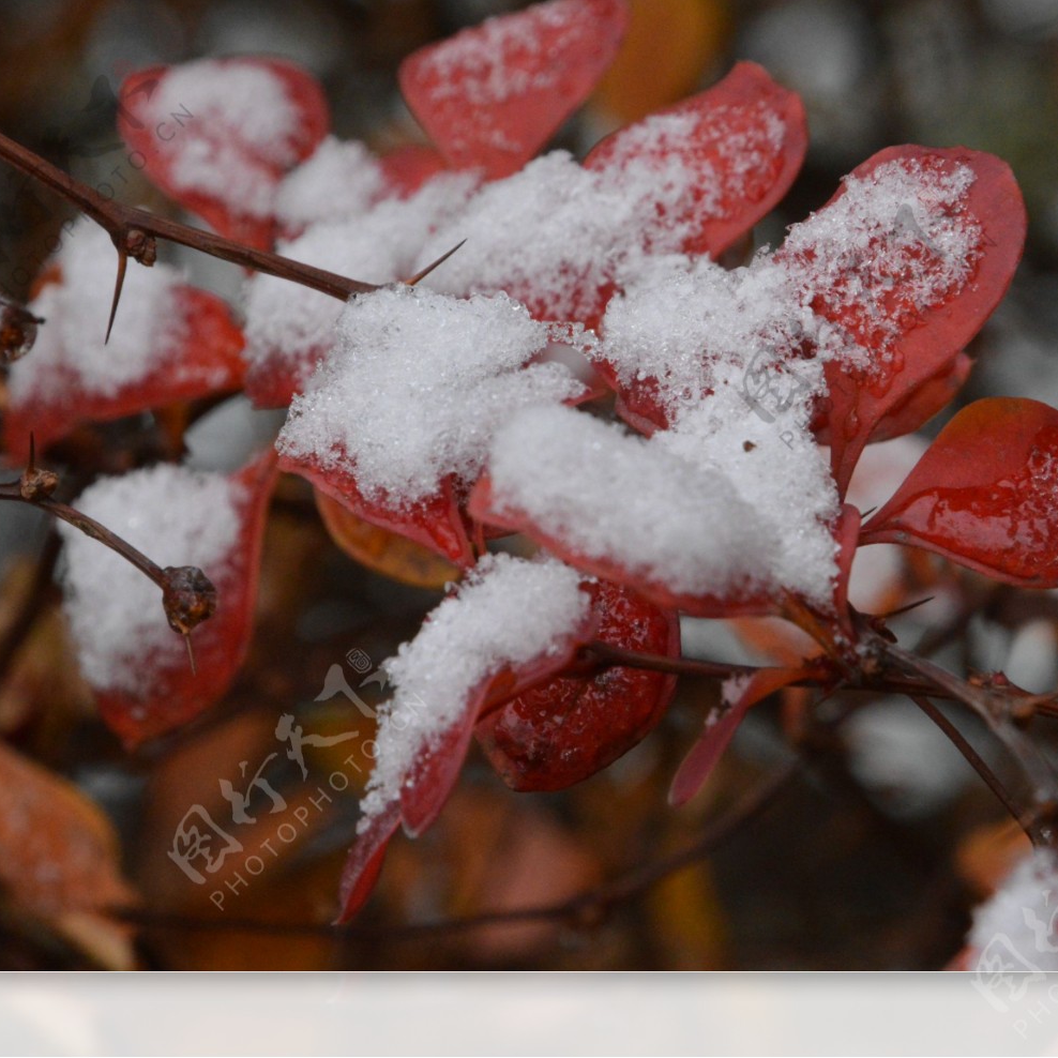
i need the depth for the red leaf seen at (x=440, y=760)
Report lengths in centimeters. 9 centimeters
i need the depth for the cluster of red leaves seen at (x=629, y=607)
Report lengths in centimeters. 10 centimeters
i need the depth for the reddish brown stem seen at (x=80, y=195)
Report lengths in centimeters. 10 centimeters
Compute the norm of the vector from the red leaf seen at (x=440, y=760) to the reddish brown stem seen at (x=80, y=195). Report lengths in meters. 0.04 meters
